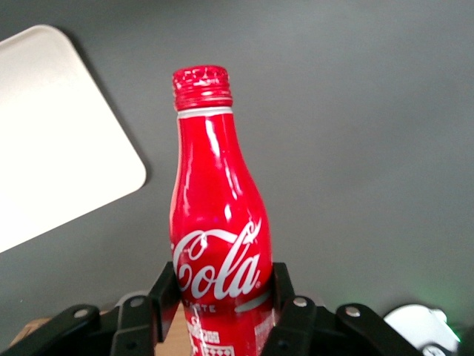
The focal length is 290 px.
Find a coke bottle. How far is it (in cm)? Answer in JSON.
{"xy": [219, 230], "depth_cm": 11.6}
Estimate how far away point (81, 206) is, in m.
0.480
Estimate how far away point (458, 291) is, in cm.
63.5
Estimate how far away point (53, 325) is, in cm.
9.3
